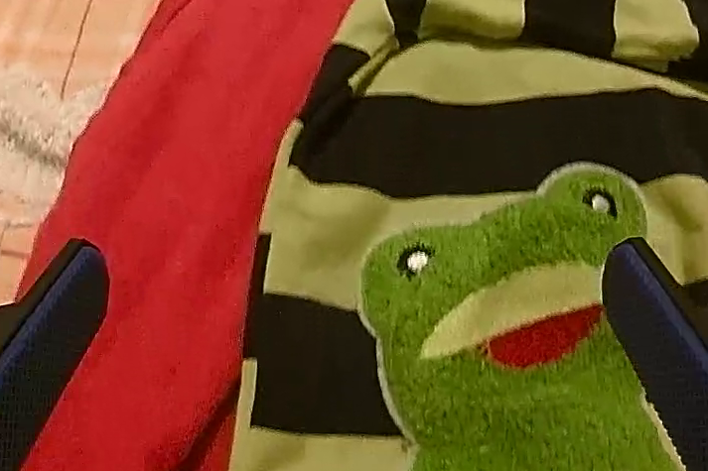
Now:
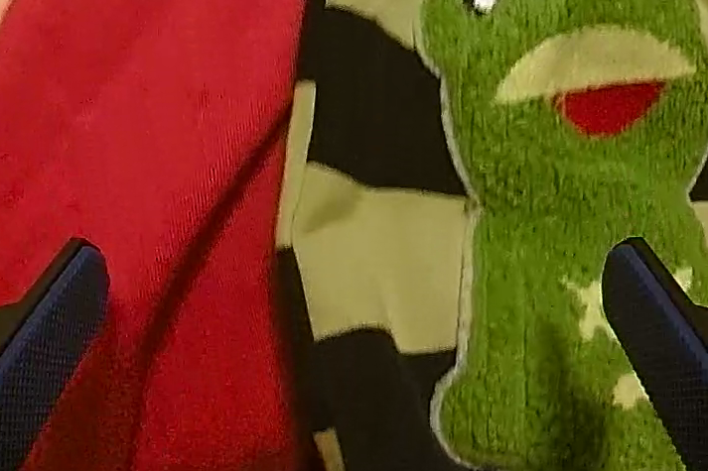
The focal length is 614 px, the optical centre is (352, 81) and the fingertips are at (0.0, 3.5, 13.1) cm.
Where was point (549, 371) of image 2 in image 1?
out of view
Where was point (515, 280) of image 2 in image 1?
out of view
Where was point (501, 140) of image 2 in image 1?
[427, 391]
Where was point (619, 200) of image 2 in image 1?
[557, 421]
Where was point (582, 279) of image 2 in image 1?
out of view
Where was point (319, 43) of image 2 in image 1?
[259, 326]
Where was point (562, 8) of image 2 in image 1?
[485, 263]
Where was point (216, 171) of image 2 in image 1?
[184, 430]
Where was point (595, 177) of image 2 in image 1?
[529, 406]
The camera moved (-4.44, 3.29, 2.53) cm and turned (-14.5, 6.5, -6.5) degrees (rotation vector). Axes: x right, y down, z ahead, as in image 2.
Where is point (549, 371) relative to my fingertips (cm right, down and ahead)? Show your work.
In image 1: out of view, so can't triangulate
Estimated depth ≈ 12.4 cm
Right of the camera ≈ 4.5 cm
Down from the camera ≈ 6.7 cm
Offset = (right, down, depth) − fingertips = (4.5, 6.7, 12.4) − (0.0, 3.5, 13.1) = (4.5, 3.2, -0.7) cm
Between the fingers? no
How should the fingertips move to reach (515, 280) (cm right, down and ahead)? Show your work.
In image 1: out of view, so can't triangulate
Estimated depth ≈ 14.4 cm
Right of the camera ≈ 4.1 cm
Down from the camera ≈ 5.0 cm
Offset = (right, down, depth) − fingertips = (4.1, 5.0, 14.4) − (0.0, 3.5, 13.1) = (4.1, 1.5, 1.3) cm
Between the fingers? maybe
